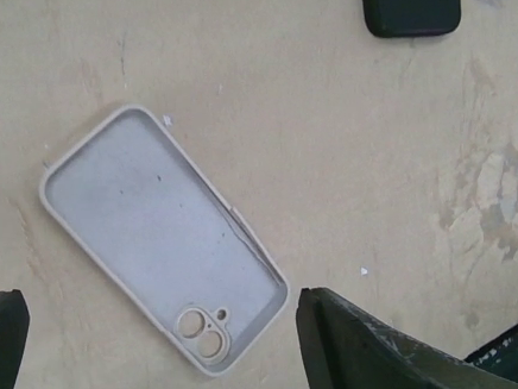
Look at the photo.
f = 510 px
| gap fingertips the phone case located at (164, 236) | 6 in. |
